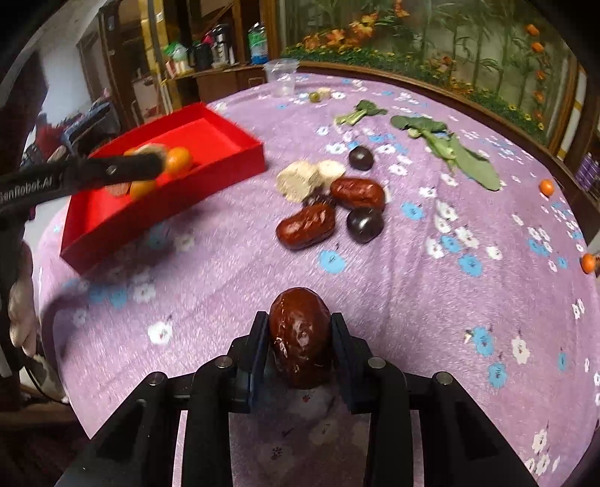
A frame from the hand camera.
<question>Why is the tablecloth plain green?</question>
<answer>It's purple with blue and white flowers.</answer>
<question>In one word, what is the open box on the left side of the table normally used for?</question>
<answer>Storage</answer>
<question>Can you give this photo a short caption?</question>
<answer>Gripper holding a shiny brown date</answer>
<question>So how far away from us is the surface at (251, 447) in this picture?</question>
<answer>88 millimetres</answer>
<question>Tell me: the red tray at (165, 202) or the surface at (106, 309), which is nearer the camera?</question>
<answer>the surface at (106, 309)</answer>
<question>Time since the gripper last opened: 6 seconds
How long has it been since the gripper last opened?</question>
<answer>It has been 6 seconds since the gripper last opened.</answer>
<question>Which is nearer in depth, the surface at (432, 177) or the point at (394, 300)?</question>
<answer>the point at (394, 300)</answer>
